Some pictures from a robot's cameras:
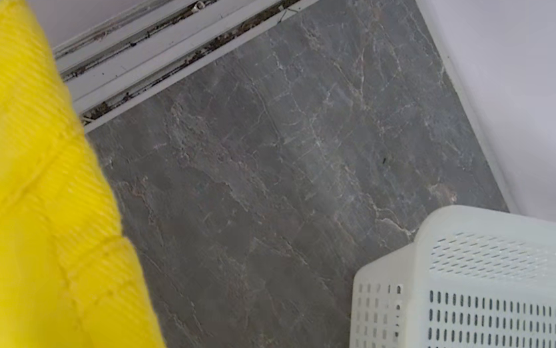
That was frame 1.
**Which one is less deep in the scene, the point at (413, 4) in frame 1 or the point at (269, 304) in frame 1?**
The point at (269, 304) in frame 1

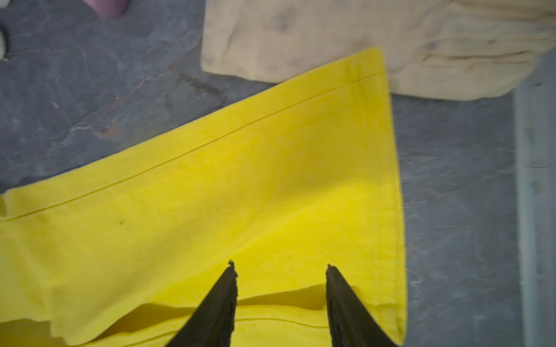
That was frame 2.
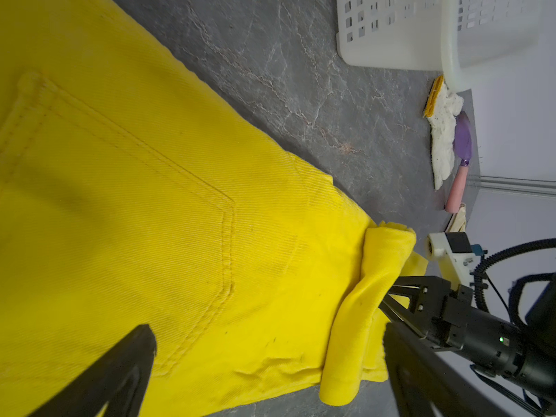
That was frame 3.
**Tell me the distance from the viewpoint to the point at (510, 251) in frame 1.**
388 millimetres

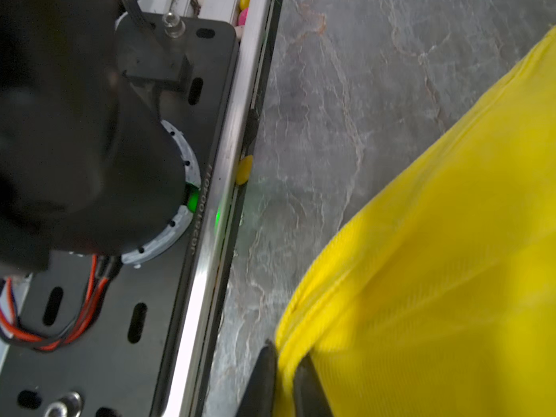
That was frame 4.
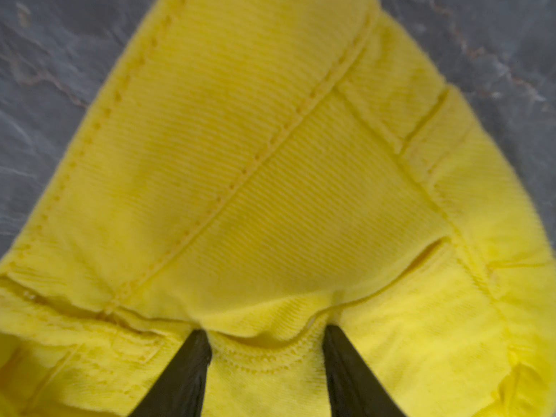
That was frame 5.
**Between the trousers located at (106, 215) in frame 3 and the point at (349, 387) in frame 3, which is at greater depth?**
The point at (349, 387) in frame 3

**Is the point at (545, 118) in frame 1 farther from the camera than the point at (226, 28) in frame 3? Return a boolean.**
True

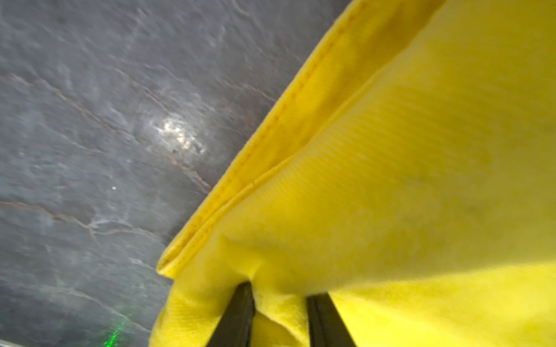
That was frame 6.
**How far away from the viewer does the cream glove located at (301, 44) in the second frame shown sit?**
140 millimetres

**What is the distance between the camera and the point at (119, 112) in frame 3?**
112 millimetres

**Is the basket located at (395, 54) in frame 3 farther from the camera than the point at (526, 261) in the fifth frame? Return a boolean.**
True

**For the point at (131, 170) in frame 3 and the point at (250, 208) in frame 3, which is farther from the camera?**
The point at (250, 208) in frame 3

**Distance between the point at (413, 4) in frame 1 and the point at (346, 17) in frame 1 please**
84 millimetres

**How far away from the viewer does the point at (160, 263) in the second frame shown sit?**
165 millimetres

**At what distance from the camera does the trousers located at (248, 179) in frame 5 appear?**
69 millimetres

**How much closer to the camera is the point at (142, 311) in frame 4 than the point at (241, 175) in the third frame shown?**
47 millimetres

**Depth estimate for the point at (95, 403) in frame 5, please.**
96 millimetres

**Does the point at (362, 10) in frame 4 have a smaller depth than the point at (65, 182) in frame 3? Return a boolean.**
False

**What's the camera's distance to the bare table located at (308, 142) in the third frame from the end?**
142 millimetres

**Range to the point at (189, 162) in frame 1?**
348 millimetres

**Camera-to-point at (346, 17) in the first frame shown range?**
459 millimetres

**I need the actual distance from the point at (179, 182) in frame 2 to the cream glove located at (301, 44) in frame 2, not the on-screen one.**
136 millimetres

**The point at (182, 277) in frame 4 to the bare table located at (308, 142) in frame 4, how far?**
88 millimetres

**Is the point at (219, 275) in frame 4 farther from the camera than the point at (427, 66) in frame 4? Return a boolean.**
False

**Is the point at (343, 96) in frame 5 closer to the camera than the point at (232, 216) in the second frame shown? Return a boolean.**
True

